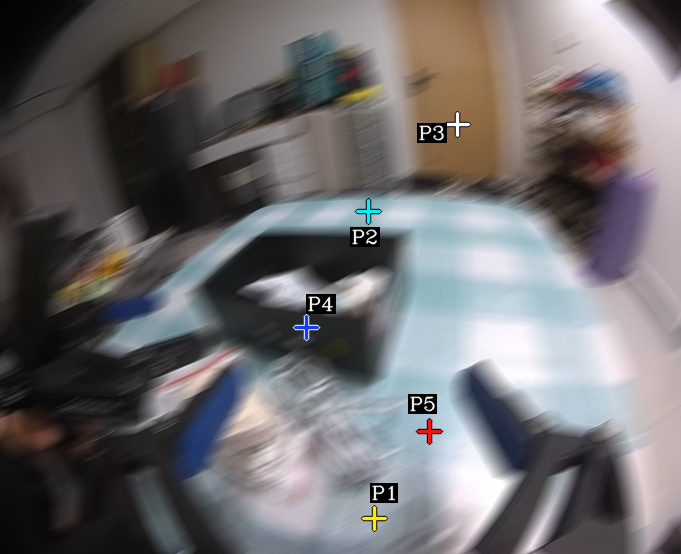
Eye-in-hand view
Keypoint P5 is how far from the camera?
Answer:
approx. 6.4 inches
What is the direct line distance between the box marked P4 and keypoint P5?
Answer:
approx. 4.7 inches
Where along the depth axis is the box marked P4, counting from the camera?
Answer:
approx. 7.4 inches
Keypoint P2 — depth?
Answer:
approx. 20.0 inches
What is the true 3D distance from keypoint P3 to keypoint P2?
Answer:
approx. 83.2 inches
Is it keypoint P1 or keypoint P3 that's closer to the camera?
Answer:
keypoint P1
